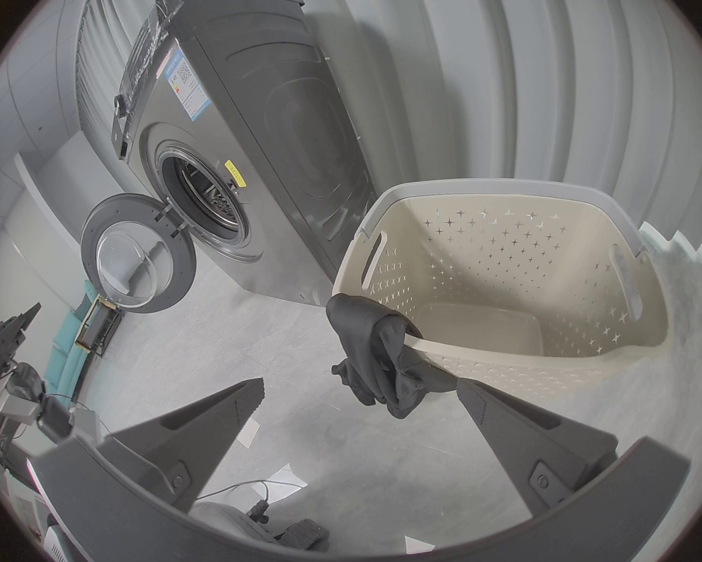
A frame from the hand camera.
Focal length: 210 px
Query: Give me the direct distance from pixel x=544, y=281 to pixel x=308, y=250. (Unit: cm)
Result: 50.3 cm.
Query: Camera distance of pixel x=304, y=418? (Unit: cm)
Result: 48.8 cm.
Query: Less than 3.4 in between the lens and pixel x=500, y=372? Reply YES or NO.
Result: NO.
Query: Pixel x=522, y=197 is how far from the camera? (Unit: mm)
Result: 244 mm.
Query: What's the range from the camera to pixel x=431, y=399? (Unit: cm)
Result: 41.2 cm.
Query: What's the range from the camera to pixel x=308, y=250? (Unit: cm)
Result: 43.6 cm.
